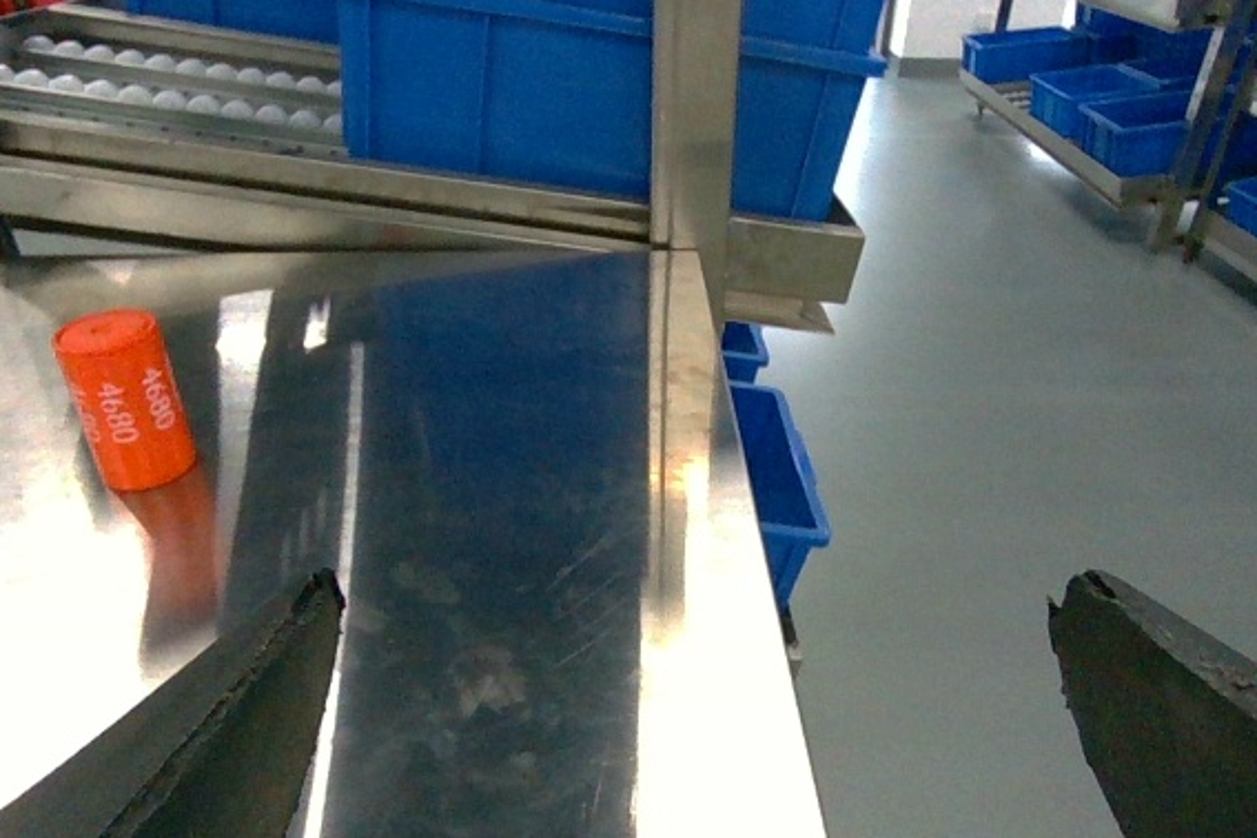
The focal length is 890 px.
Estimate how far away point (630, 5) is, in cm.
73.4
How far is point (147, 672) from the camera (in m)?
0.349
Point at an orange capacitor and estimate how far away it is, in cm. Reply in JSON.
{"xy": [111, 353], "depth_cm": 41.7}
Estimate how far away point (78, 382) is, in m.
0.422
